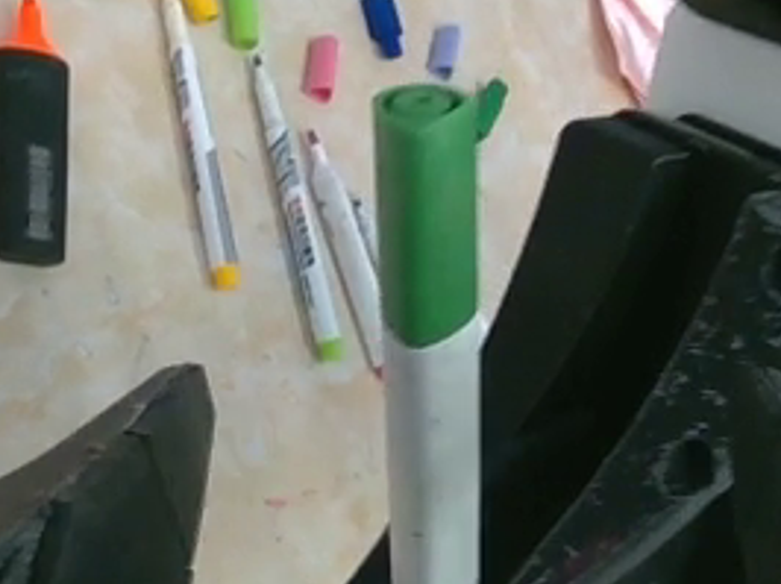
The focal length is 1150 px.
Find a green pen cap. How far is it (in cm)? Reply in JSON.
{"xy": [424, 118], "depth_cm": 12.7}
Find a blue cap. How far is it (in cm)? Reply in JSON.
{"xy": [377, 7], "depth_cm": 55.4}
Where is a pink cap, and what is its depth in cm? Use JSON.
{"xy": [324, 51], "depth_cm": 51.9}
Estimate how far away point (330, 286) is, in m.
0.48
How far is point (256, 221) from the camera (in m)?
0.46
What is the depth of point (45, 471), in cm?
10.7
